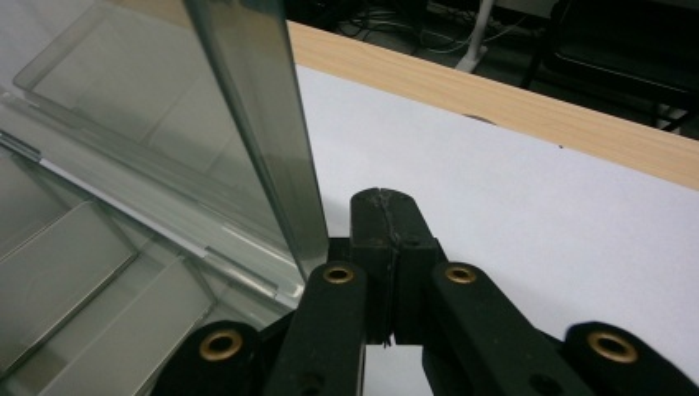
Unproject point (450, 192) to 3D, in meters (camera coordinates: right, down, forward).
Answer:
(0.057, -0.003, 0.201)

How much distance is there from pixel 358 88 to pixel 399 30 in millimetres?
1614

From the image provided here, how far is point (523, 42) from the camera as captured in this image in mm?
1659

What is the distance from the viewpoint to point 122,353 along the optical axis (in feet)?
0.38

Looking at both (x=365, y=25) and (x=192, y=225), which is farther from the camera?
(x=365, y=25)

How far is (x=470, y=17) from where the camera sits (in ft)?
5.86

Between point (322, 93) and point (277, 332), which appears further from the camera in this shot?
point (322, 93)

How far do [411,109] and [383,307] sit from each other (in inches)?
7.52

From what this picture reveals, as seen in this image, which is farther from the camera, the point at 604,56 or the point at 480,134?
the point at 604,56

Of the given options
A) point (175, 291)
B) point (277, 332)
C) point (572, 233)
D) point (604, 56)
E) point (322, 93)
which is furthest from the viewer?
point (604, 56)

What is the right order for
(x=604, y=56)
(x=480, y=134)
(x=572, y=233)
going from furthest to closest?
(x=604, y=56), (x=480, y=134), (x=572, y=233)

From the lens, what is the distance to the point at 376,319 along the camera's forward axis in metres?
0.08

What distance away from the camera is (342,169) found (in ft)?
0.69

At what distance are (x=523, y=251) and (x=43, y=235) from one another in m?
0.20

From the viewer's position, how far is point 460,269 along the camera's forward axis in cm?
7.2

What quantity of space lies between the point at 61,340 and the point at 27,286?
3.0 cm

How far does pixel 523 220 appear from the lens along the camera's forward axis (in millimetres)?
189

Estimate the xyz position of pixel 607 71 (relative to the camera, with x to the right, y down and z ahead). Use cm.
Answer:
(56.5, -27.4, 77.6)

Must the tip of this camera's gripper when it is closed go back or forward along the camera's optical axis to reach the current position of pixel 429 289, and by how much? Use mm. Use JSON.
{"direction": "back", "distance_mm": 41}

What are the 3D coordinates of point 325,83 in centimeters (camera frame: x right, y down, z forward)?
(-1.7, -8.5, 26.6)

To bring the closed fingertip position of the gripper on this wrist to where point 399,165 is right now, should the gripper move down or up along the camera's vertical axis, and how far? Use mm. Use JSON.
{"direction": "up", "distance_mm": 25}

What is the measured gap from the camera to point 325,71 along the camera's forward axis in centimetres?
32.0

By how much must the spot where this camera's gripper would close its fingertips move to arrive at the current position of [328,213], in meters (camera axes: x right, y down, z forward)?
(-0.019, 0.002, 0.076)

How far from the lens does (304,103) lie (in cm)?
25.1

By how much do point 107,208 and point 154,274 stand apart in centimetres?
3.9

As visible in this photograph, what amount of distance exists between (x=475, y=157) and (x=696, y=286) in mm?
119

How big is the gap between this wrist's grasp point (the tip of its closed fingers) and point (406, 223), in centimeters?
2.6
